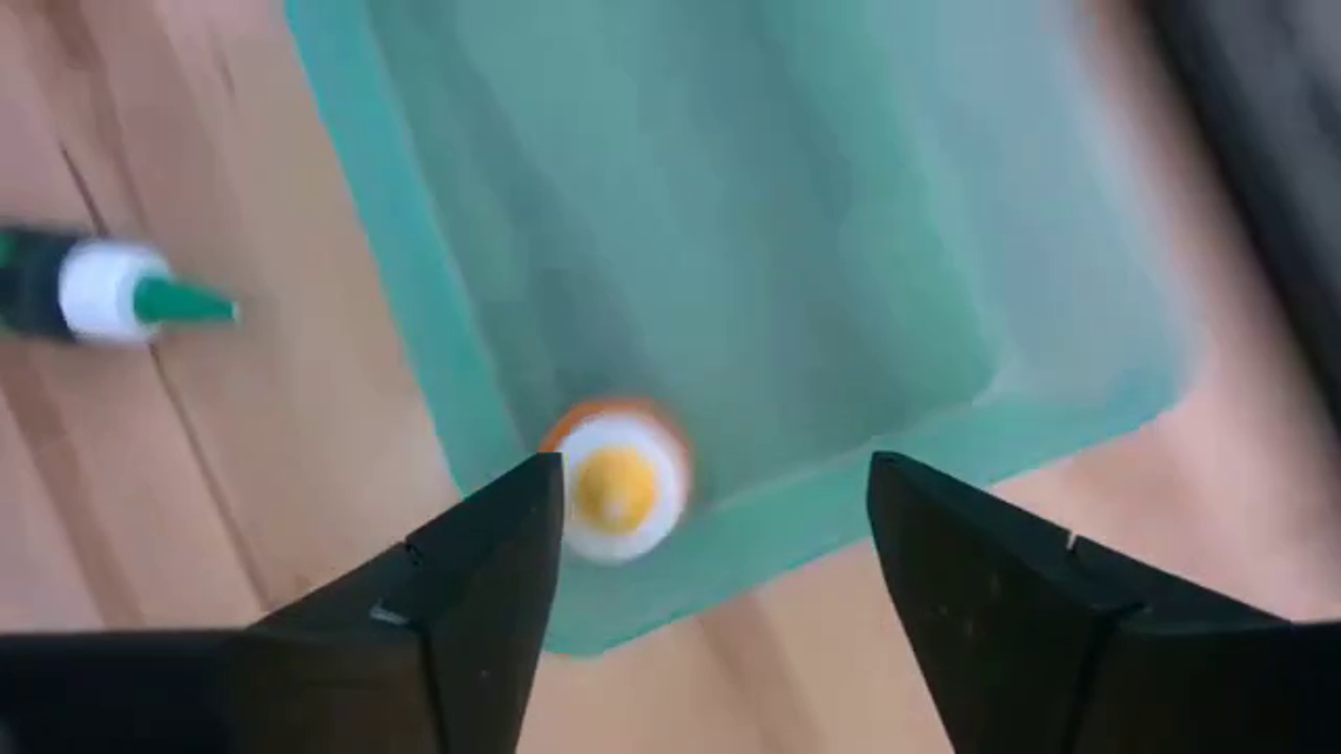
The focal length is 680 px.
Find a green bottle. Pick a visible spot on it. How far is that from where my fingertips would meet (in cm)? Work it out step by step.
Where the fingertips would meet: at (736, 493), depth ≈ 10.9 cm
Green bottle: at (91, 290), depth ≈ 18.6 cm
Ahead = object depth - fingertip depth = 18.6 - 10.9 = 7.7 cm
Right of the fingertips ≈ -17.0 cm
Down from the fingertips ≈ -4.3 cm
Distance = √(ahead² + right² + down²) = √(7.7² + (-17.0)² + (-4.3)²) = 19.2 cm
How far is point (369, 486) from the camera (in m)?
0.22
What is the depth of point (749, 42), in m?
0.24
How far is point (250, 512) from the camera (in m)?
0.21
